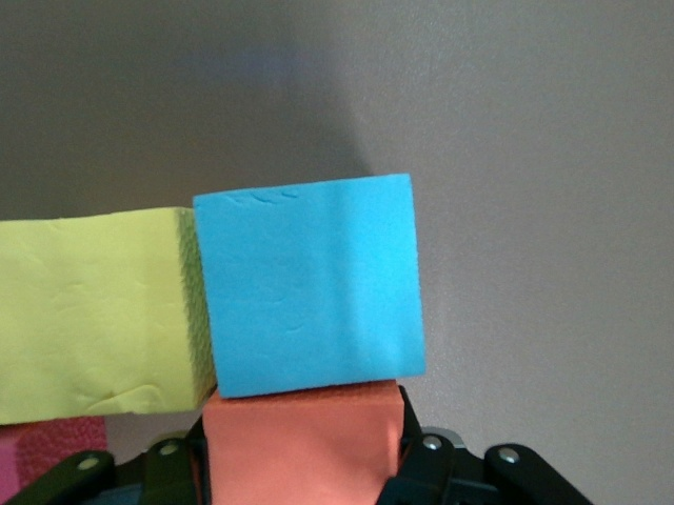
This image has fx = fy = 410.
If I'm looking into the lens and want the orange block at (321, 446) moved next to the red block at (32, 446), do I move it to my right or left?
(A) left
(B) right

(B) right

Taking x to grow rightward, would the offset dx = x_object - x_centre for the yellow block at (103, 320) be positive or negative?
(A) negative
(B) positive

(A) negative

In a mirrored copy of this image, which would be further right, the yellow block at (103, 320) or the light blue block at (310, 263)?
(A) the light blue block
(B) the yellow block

(B) the yellow block

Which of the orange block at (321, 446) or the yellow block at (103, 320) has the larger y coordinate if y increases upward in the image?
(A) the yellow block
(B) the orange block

(A) the yellow block

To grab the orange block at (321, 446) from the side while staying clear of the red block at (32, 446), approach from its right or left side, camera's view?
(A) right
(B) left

(A) right

